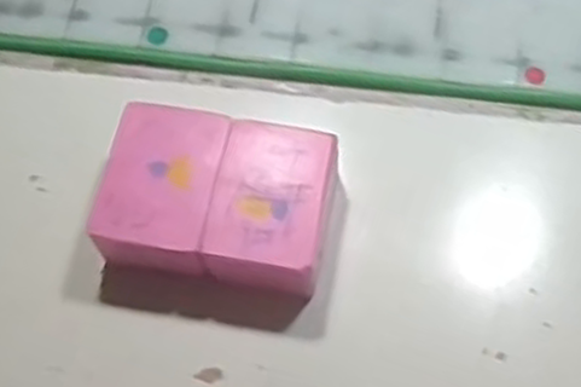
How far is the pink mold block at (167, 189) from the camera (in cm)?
39.6
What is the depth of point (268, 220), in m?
0.378
